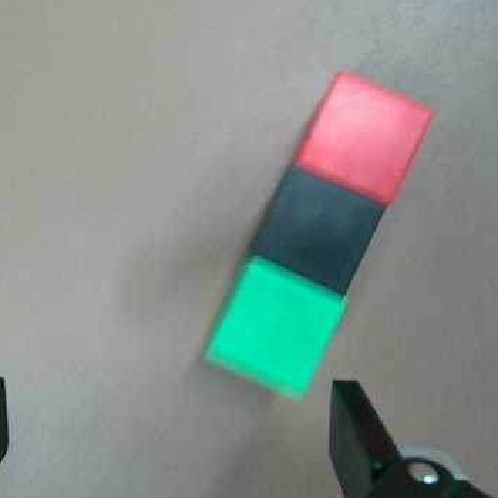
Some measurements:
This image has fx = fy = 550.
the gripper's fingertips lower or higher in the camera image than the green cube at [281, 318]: lower
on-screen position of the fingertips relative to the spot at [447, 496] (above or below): above
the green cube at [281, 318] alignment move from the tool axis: 0.037 metres right; 0.021 metres up
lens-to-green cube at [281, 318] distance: 0.192 metres
